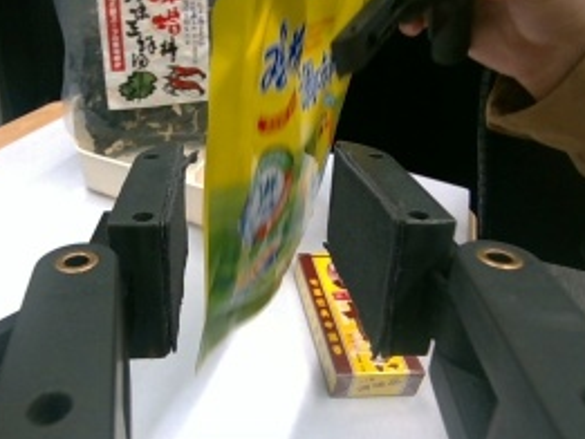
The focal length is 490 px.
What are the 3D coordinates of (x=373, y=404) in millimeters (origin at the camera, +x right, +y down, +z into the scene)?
(51, 119, 326)

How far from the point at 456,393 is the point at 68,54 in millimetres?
431

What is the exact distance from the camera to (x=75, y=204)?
45.0cm

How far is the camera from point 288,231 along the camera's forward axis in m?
0.23

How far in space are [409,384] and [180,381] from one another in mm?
147

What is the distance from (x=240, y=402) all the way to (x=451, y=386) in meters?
0.25

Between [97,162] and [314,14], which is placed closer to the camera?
[314,14]

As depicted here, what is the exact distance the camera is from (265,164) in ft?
0.61

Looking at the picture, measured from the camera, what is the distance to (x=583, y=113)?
1.174 feet

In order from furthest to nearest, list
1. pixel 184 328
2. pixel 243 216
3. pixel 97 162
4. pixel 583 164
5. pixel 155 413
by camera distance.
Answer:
pixel 97 162 > pixel 583 164 > pixel 184 328 > pixel 155 413 > pixel 243 216

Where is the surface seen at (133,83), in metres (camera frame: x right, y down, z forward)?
(-0.148, -0.126, 0.435)

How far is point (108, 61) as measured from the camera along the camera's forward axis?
419 mm

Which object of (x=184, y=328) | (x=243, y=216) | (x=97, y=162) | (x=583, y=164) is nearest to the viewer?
(x=243, y=216)

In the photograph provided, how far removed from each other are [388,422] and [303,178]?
179 millimetres

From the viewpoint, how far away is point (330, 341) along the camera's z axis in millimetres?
333

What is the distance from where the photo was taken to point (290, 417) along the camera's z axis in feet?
1.00

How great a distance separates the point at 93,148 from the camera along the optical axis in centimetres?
45.1

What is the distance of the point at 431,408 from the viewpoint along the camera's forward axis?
1.083 feet

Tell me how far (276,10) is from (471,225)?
435mm

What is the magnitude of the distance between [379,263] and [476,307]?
22 mm

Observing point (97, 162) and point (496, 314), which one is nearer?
point (496, 314)

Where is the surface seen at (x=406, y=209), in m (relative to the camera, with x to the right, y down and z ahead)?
(0.020, -0.002, 0.091)

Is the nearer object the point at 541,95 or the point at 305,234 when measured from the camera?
the point at 541,95
